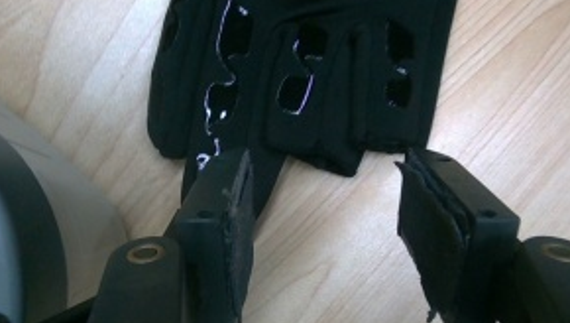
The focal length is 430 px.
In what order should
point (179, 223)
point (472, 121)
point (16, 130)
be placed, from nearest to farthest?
point (179, 223)
point (16, 130)
point (472, 121)

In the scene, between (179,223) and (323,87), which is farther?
(323,87)

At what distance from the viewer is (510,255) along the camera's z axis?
74 millimetres

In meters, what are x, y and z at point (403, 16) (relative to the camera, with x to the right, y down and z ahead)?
(0.041, -0.050, 0.149)

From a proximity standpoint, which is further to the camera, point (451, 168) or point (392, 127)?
point (392, 127)

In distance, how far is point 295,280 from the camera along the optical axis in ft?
0.48

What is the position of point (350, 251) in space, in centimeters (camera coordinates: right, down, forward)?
(2.3, 3.2, 14.9)

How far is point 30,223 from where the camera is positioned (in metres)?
0.06

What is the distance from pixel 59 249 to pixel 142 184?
3.03 inches

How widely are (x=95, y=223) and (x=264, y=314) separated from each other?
6.4 centimetres

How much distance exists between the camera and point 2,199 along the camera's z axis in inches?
2.37

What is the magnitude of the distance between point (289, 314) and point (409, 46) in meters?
0.10

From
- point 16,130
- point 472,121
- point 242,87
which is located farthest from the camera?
point 472,121

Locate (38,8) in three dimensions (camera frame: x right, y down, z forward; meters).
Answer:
(-0.084, -0.052, 0.150)

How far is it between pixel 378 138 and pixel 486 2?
0.243 feet

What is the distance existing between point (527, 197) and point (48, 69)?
177 mm

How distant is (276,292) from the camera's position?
0.476ft

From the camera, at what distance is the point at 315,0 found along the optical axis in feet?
0.48

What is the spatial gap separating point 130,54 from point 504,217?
0.423 feet

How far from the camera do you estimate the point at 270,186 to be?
145 mm

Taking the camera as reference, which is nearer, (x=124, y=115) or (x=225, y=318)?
(x=225, y=318)

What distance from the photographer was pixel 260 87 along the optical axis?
0.451ft

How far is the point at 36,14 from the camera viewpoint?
15.0cm
